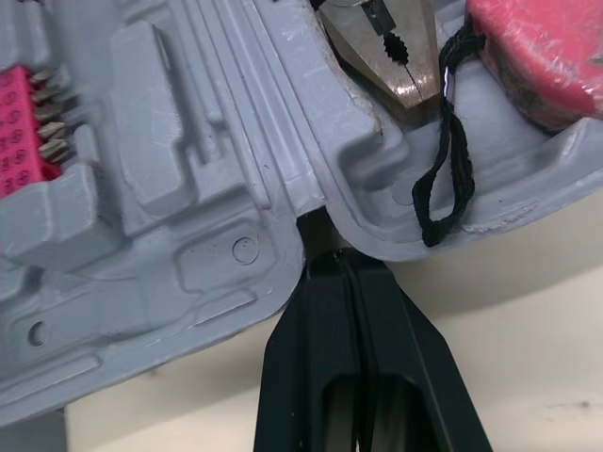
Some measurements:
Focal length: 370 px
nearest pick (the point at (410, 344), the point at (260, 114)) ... the point at (410, 344)
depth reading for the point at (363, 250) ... 7.9 centimeters
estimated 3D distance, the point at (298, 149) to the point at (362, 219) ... 2.3 centimeters
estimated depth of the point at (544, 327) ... 8.9 centimeters
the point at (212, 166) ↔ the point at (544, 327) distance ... 9.4 centimeters
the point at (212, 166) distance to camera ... 10.2 centimeters
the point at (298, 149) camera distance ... 8.8 centimeters
